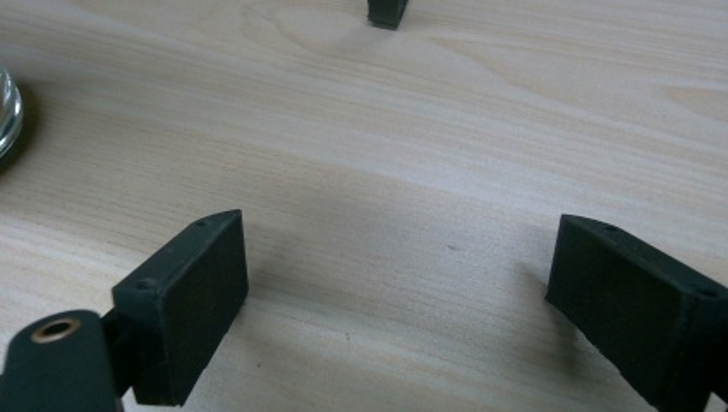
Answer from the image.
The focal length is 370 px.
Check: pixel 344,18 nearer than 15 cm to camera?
Nope

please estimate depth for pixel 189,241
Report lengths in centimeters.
8.2 cm

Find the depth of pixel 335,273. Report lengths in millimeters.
143 mm

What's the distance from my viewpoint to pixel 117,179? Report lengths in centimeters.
16.1 cm

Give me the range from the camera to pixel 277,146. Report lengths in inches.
6.7 in

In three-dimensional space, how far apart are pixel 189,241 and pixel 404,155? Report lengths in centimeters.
10.7 cm

